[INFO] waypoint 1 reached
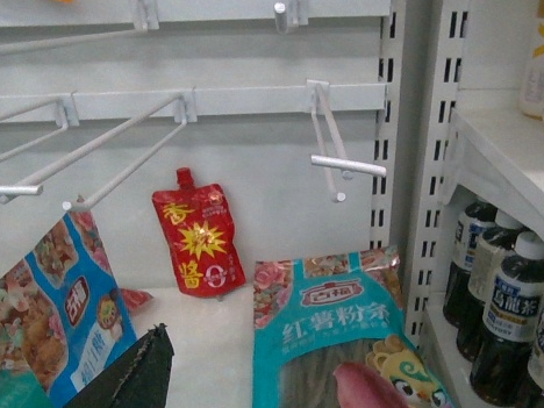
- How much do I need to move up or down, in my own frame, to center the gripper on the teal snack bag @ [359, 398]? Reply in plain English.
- You need 268 mm down.
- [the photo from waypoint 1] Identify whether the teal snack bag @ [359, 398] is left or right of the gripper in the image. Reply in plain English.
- My answer: right.
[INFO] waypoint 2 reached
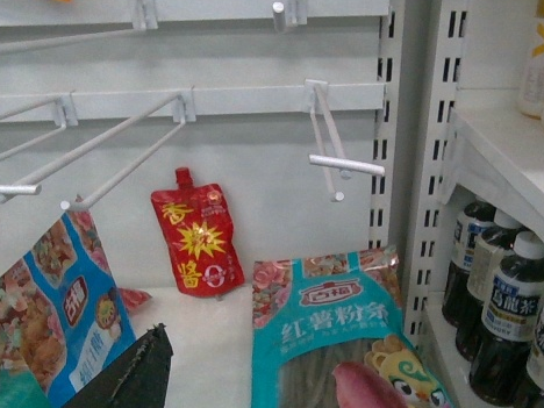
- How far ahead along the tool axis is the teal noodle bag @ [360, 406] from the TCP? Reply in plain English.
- Around 209 mm to go.
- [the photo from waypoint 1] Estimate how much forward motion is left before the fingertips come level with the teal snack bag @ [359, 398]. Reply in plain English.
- 216 mm in the pointing direction.
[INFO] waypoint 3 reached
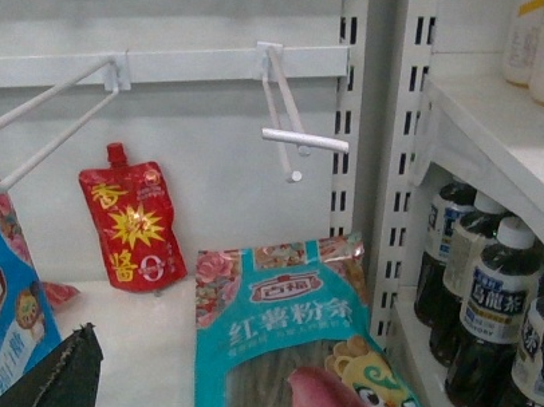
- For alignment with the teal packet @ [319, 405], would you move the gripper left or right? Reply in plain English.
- right
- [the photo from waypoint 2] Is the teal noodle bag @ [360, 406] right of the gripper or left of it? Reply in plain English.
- Right.
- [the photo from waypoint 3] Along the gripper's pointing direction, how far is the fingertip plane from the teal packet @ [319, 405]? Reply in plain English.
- About 221 mm along the axis.
